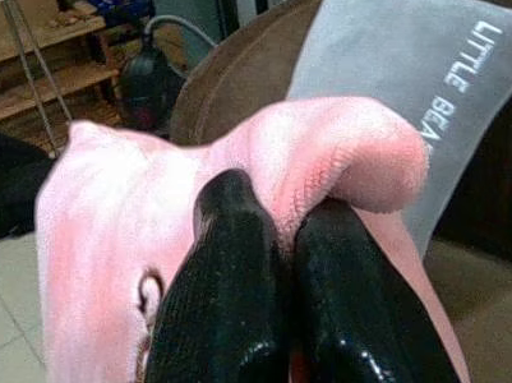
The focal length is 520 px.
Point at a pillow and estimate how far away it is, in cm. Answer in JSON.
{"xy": [439, 55], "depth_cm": 51.6}
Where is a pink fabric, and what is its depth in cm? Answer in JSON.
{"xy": [116, 199], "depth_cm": 17.5}
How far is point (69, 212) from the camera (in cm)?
21.0
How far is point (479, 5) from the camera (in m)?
0.523
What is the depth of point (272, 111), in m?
0.096
